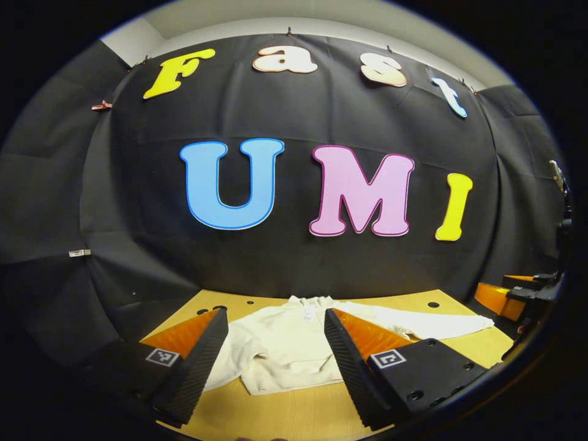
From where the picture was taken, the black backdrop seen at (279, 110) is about 52.5 cm away.
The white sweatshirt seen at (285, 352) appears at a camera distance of 40.6 cm.
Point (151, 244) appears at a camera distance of 61.4 cm.
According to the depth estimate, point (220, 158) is 54.5 cm from the camera.
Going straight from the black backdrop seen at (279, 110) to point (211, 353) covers 65.4 cm.
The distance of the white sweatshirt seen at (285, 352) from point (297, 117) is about 76.4 cm.
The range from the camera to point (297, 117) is 53.0 cm.
